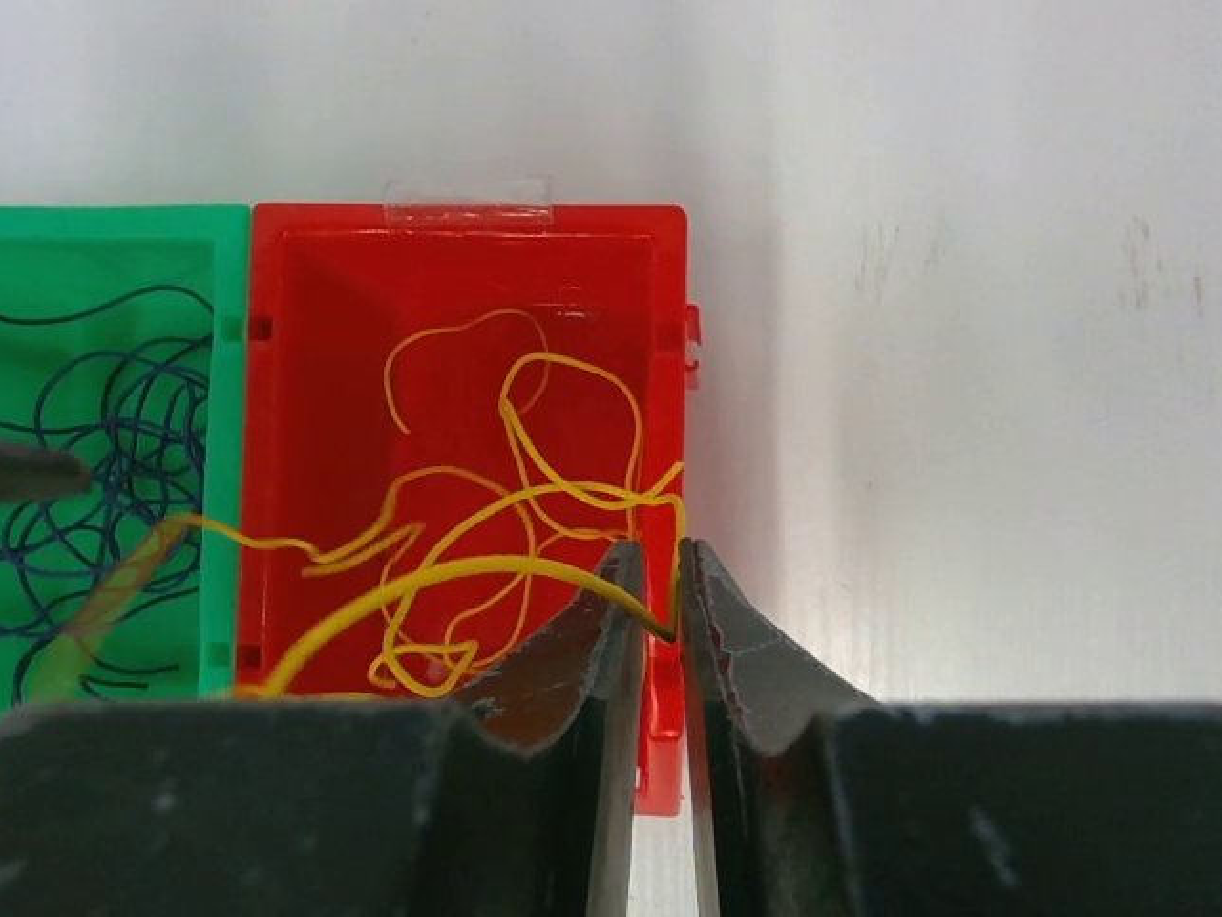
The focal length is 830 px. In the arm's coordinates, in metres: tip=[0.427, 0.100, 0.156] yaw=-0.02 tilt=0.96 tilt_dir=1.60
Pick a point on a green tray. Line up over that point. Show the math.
Green tray: pixel (31, 258)
Where the gripper would land: (676, 541)
Offset right in the picture ≈ -0.196 m
Offset up in the picture ≈ 0.083 m
Picture right, in the arm's axes = (cos(yaw), sin(yaw)) = (cos(-0.02), sin(-0.02)) = (1.000, -0.020)
Picture up, in the arm's axes = (-sin(yaw), cos(yaw)) = (0.020, 1.000)
Move = offset right × picture right + offset up × picture up = -0.196 × (1.000, -0.020) + 0.083 × (0.020, 1.000) = (-0.194, 0.087) m
Target = tip + move = (0.427, 0.100) + (-0.194, 0.087) = (0.233, 0.187) m
Length of the move = √((-0.194)² + 0.087²) = 0.213 m
Lined up before moving (within 0.02 m)? 0.213 ≥ 0.02, so no
